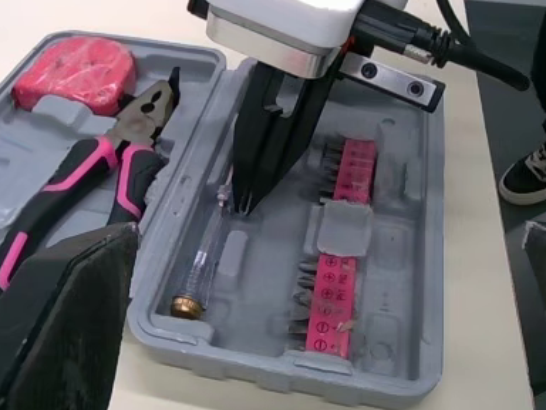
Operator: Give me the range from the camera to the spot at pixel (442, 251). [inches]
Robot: approx. 9.5 in
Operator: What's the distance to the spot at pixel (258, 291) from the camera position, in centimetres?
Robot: approx. 23.7 cm
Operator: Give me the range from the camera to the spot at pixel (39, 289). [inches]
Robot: approx. 2.7 in
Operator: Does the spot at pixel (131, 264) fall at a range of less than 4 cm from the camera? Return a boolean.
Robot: false
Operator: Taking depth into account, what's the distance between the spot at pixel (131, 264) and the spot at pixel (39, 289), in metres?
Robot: approx. 0.030 m
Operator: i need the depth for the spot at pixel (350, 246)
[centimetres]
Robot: approx. 23.9 cm
